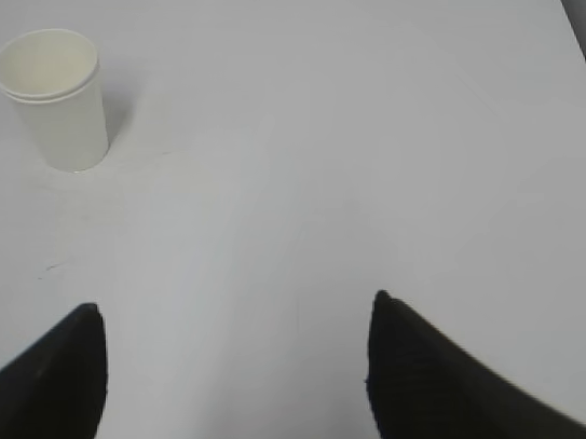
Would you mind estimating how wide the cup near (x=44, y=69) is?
5.8cm

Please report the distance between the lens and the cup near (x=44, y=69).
39.0cm

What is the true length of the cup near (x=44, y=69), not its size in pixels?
10.3cm

